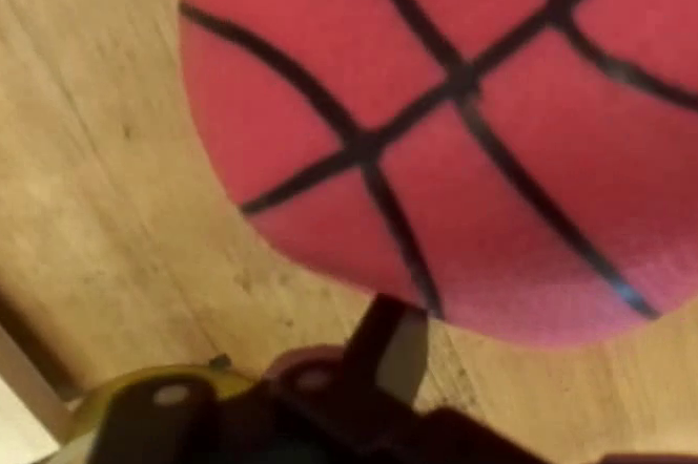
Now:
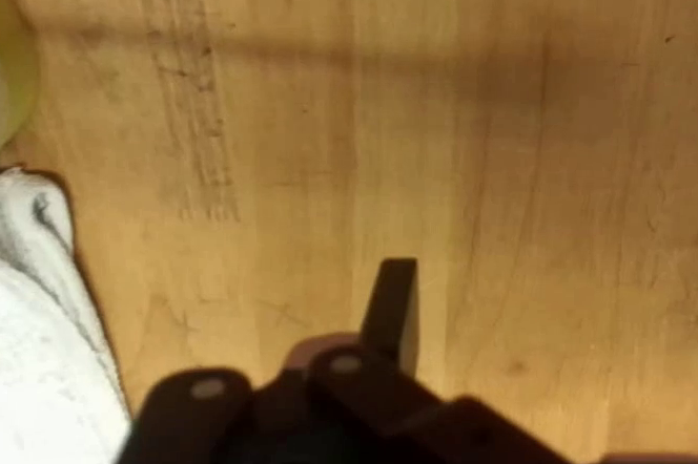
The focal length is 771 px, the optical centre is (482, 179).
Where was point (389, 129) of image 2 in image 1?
[652, 376]
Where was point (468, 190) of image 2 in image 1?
out of view
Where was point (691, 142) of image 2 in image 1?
out of view
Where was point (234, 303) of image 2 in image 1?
out of view
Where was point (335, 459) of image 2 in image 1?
on the gripper
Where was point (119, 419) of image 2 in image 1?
out of view
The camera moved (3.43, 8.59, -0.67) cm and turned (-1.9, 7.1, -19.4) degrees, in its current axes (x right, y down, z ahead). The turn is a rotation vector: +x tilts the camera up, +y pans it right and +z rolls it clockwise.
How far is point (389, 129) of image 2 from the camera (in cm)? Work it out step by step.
Match in image 1: (652, 376)
Lens distortion: small
With the camera's turn undone = (652, 376) rotated by (1.9, -7.1, 19.4) degrees = (486, 375)
Parallax in y = 375 - 129 = 246 px
Pixels from centre = 375 - 179 = 196 px
Depth = (focal length · move down - pixels from centre · move ahead) / parallax = (771 · 8.59 - 196 · (-0.67)) / 246 = (6622.89 - (-131.32)) / 246 = 6754.21 / 246 = 27.5 cm
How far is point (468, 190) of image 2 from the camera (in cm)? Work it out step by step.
Match in image 1: out of view, so can't triangulate
Depth ≈ 28.8 cm
